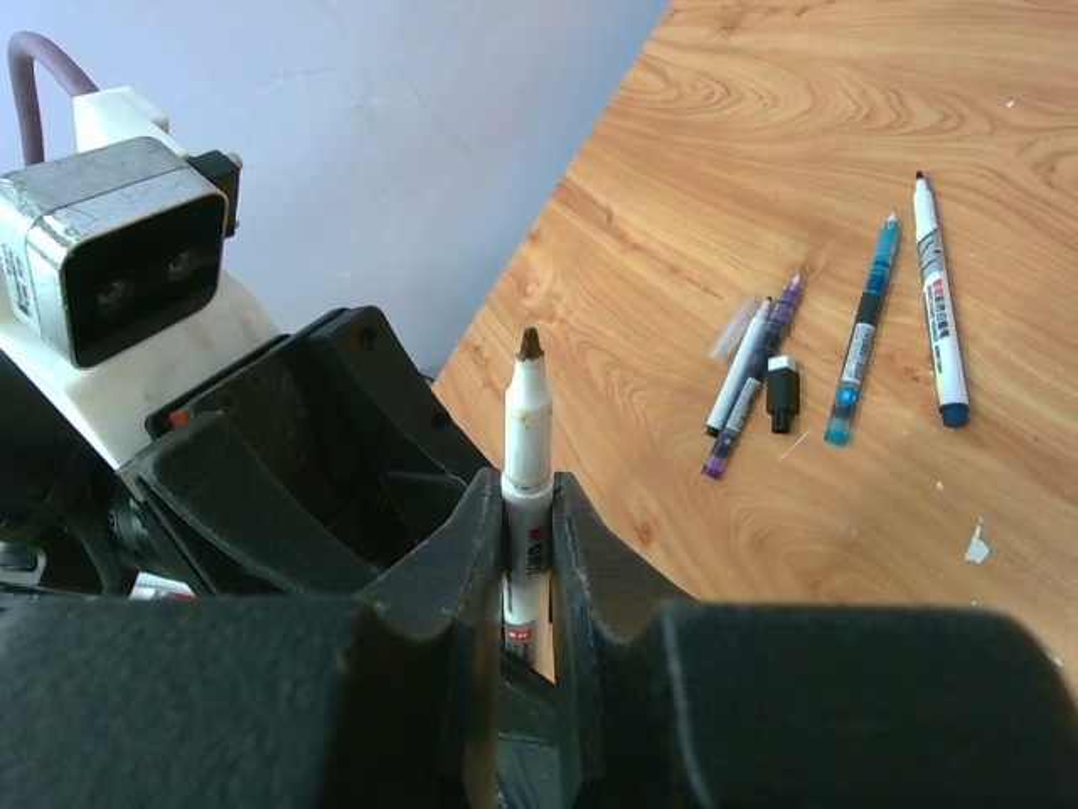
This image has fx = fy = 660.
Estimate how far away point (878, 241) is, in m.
0.329
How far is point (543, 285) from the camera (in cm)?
57.9
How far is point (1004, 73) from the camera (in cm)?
30.8
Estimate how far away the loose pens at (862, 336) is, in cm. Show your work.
True size ~ 11.8 cm
Endpoints: (836, 443), (893, 216)
Size in pixels = sqrt((893 - 836)**2 + (443 - 216)**2) = 234 px
Depth = focal length * true size / size in pixels = 660 * 11.8 / 234 = 33.3 cm
